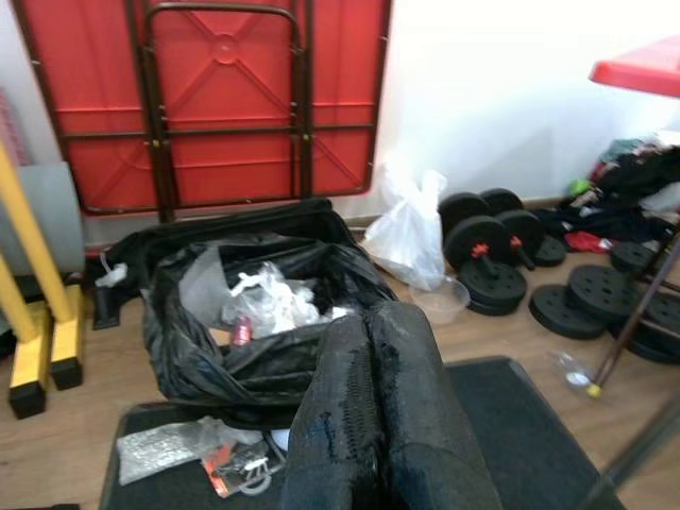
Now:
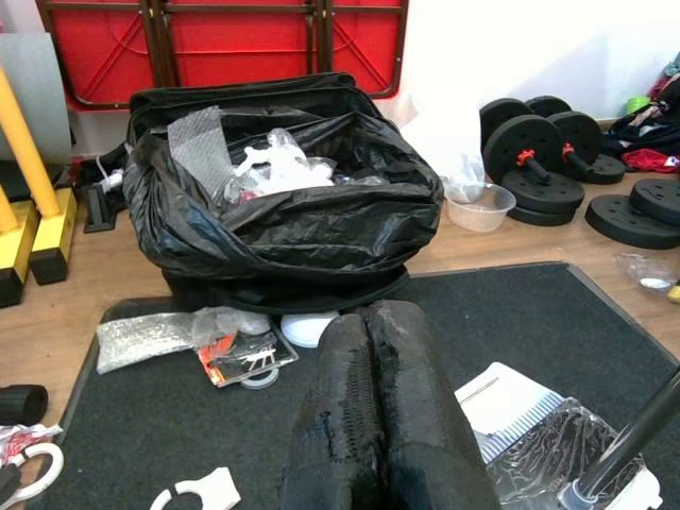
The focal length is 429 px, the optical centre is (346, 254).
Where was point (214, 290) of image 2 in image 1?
[218, 412]
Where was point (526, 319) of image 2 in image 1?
[471, 418]
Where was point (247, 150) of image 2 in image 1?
[240, 275]
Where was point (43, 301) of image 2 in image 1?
[64, 407]
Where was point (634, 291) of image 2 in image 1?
[560, 387]
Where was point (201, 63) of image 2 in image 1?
[197, 174]
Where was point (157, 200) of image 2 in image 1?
[173, 349]
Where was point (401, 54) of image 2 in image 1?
[372, 159]
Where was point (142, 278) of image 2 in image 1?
[150, 381]
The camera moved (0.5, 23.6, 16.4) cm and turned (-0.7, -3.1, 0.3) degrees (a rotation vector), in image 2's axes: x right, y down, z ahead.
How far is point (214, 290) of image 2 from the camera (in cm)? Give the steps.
In image 1: (218, 412)
Lens distortion: small
Corrected for the turn = (218, 412) rotated by (0.7, 3.1, -0.3) degrees = (244, 404)
Parallax in y = 404 - 290 = 114 px
Pixels from centre = 404 - 254 = 150 px
Depth = (focal length * move down - pixels from centre * move ahead) / parallax = (429 * 23.6 - 150 * 16.4) / 114 = (10124.4 - 2460) / 114 = 7664.4 / 114 = 67.2 cm
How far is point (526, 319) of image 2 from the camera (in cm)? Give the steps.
In image 1: (471, 418)
Lens distortion: small
Corrected for the turn = (471, 418) rotated by (0.7, 3.1, -0.3) degrees = (497, 414)
Parallax in y = 414 - 319 = 95 px
Pixels from centre = 414 - 254 = 160 px
Depth = (focal length * move down - pixels from centre * move ahead) / parallax = (429 * 23.6 - 160 * 16.4) / 95 = (10124.4 - 2624) / 95 = 7500.4 / 95 = 79.0 cm
